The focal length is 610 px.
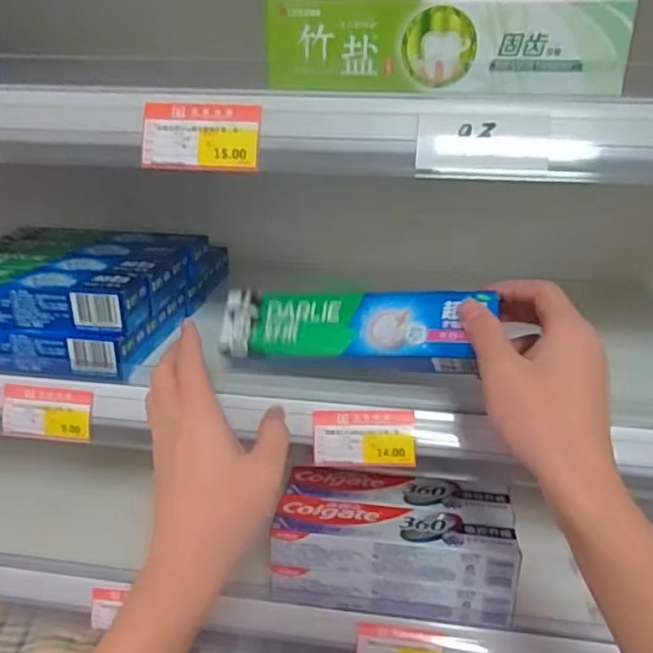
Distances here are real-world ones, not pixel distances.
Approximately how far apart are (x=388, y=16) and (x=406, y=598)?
0.421 meters

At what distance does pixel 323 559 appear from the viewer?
488 millimetres

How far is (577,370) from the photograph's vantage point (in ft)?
1.043

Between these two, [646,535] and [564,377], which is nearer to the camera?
[646,535]

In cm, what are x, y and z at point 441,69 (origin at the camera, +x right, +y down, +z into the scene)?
(6.7, -14.9, 36.1)

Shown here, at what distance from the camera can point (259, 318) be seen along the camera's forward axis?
1.388ft

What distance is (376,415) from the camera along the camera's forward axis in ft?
1.383

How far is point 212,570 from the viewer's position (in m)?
0.310

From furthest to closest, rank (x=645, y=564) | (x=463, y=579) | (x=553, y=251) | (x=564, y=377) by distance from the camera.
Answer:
(x=553, y=251)
(x=463, y=579)
(x=564, y=377)
(x=645, y=564)

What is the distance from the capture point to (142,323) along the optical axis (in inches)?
18.28

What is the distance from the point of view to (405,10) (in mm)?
353

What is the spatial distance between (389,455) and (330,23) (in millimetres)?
274

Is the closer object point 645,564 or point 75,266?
point 645,564

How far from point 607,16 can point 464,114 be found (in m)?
0.094

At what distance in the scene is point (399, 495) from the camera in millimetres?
528

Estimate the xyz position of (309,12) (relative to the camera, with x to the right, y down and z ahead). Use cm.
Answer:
(-1.0, -18.3, 36.2)

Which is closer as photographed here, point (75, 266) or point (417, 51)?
point (417, 51)

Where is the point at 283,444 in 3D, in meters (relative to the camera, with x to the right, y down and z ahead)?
(-0.025, 0.069, 0.357)

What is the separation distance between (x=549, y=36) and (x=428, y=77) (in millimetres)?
68

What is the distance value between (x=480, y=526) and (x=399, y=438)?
0.452ft

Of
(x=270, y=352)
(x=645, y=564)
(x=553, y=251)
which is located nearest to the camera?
(x=645, y=564)

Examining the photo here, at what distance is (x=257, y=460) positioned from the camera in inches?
13.38

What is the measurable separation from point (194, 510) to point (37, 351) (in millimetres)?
211
